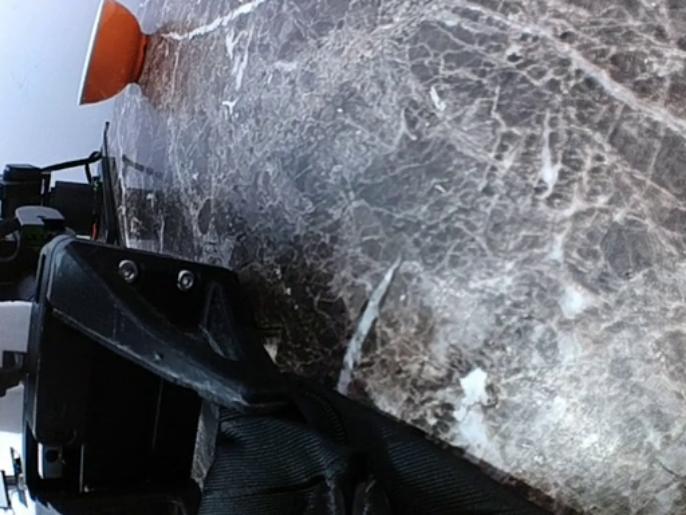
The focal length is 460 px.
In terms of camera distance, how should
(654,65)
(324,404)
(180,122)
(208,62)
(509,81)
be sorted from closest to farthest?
1. (654,65)
2. (509,81)
3. (324,404)
4. (208,62)
5. (180,122)

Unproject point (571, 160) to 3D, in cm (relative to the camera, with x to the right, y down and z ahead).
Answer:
(3.6, -1.6, 6.6)

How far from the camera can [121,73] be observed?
0.39 meters

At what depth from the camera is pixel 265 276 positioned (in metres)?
0.15

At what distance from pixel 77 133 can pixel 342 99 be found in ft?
2.22

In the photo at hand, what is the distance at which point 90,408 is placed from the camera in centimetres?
13.3

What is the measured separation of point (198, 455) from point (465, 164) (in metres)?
0.15

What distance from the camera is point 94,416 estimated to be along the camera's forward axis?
0.440ft

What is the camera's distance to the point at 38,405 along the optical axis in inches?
4.73

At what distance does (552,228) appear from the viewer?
68 mm

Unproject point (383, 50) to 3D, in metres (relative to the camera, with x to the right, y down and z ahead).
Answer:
(0.010, -0.051, 0.105)

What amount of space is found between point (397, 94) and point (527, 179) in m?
0.04

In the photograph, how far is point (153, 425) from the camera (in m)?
0.15

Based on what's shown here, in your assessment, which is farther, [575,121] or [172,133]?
[172,133]

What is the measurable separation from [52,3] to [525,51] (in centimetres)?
69.5

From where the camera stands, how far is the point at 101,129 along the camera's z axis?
0.64 meters

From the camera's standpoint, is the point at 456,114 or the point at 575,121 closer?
the point at 575,121

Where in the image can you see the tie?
(265,483)
